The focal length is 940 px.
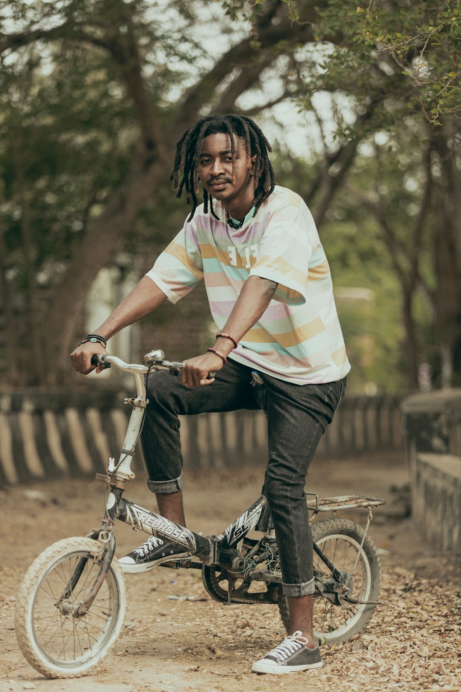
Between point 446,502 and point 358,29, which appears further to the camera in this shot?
point 446,502

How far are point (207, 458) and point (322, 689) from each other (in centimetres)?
826

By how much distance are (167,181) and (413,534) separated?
20.0 feet

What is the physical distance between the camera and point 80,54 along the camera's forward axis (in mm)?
10875

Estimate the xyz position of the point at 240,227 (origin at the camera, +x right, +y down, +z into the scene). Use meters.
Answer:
(0.04, -0.50, 3.98)

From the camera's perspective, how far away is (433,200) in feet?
58.3

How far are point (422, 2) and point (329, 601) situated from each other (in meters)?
3.49

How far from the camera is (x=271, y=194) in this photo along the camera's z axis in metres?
3.96

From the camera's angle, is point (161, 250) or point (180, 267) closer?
point (180, 267)

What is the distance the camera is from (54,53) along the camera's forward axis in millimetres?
10117

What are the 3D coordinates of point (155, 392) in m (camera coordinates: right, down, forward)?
(-0.31, 0.19, 3.89)

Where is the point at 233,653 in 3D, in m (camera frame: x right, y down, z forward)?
(0.01, 1.38, 4.23)

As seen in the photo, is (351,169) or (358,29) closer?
(358,29)

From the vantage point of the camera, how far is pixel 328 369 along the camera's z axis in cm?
397

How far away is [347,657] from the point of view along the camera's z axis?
4172mm

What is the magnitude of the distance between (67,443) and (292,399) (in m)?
6.59

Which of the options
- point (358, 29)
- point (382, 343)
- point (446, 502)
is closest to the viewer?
point (358, 29)

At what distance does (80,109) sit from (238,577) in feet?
29.3

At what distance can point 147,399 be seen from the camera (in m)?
3.91

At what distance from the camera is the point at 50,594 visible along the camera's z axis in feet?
12.9

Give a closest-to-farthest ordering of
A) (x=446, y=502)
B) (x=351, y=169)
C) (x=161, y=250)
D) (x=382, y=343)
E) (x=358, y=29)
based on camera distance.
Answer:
(x=358, y=29) → (x=446, y=502) → (x=161, y=250) → (x=351, y=169) → (x=382, y=343)

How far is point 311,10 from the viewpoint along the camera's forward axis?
8203 mm

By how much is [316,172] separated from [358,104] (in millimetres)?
12303
